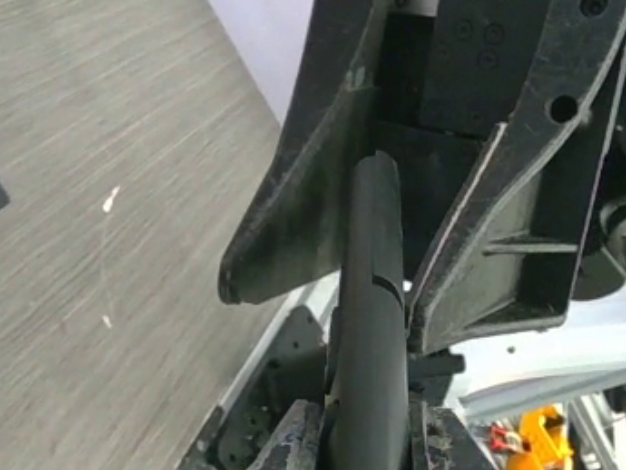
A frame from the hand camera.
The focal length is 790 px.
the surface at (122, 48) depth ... 62.1 cm.
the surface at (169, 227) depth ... 58.2 cm.
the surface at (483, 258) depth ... 20.0 cm.
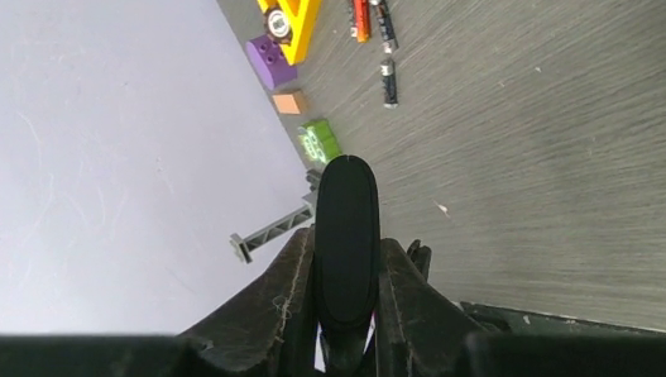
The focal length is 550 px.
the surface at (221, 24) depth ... 84.1 cm.
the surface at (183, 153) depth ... 80.4 cm.
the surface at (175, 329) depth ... 77.4 cm.
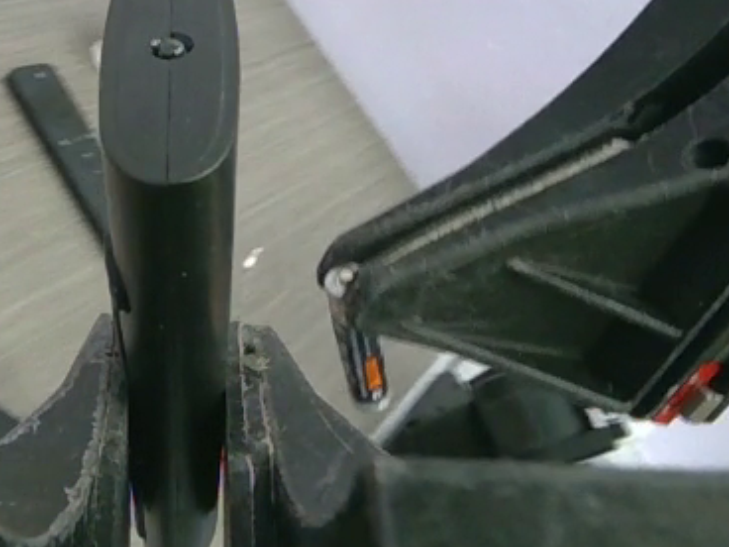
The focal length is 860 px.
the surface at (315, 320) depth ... 64.9 cm.
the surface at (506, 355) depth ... 20.9 cm.
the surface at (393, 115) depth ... 88.0 cm.
